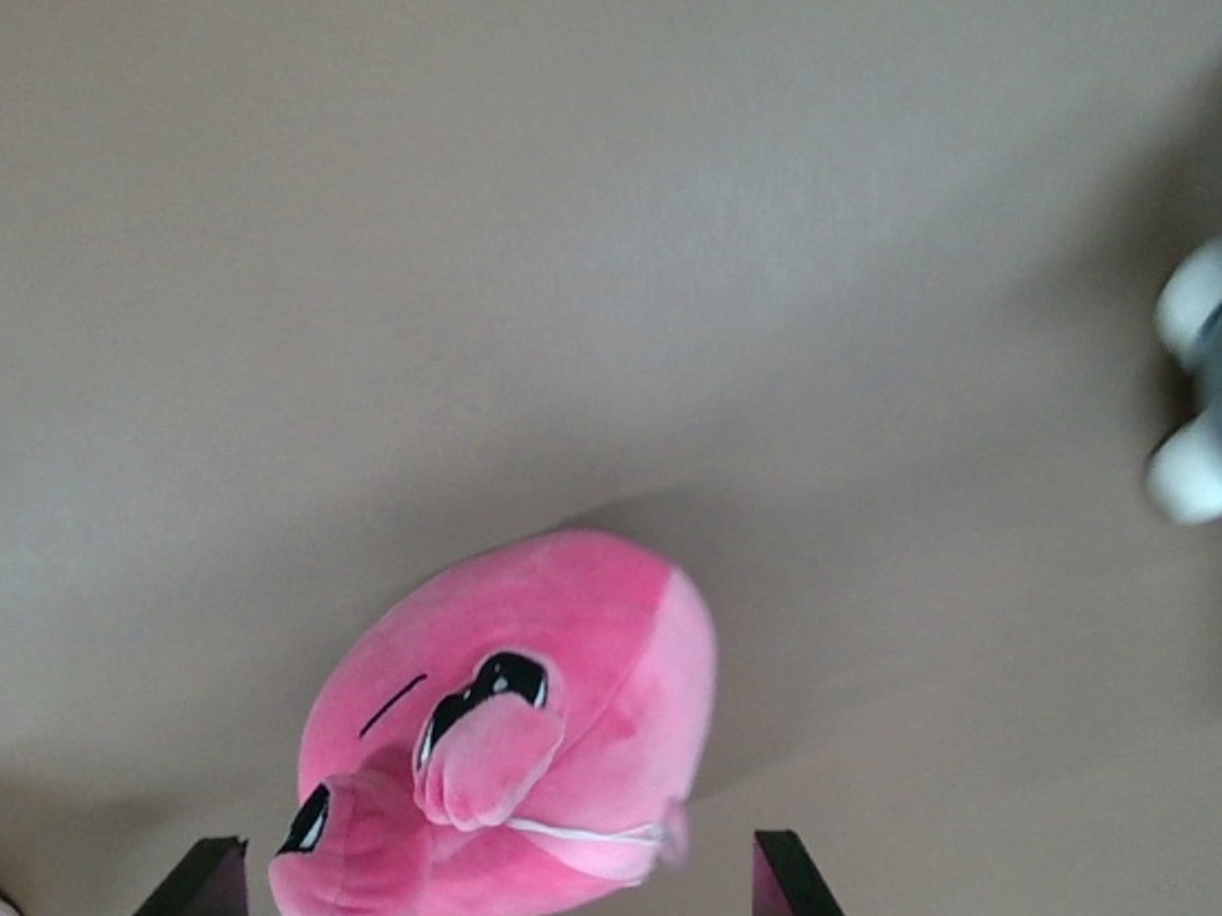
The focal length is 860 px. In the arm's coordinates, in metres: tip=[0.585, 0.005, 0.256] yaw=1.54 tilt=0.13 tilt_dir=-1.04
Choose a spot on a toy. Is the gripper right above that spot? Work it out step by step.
Toy: at (504, 737)
Spot straight below the gripper: (552, 675)
Gap right in the picture ≈ -0.011 m
Gap up in the picture ≈ -0.009 m
Picture right, in the arm's axes = (cos(yaw), sin(yaw)) = (cos(1.54), sin(1.54)) = (0.031, 1.000)
Picture up, in the arm's axes = (-sin(yaw), cos(yaw)) = (-1.000, 0.031)
Move = gap right · picture right + gap up · picture up = -0.011 · (0.031, 1.000) + (-0.009) · (-1.000, 0.031) = (0.009, -0.011) m
New position = tip + move = (0.585, 0.005) + (0.009, -0.011) = (0.594, -0.006) m
Length of the move = √(0.009² + (-0.011)²) = 0.014 m
Lined up (within 0.02 m)? 0.014 < 0.02, so yes
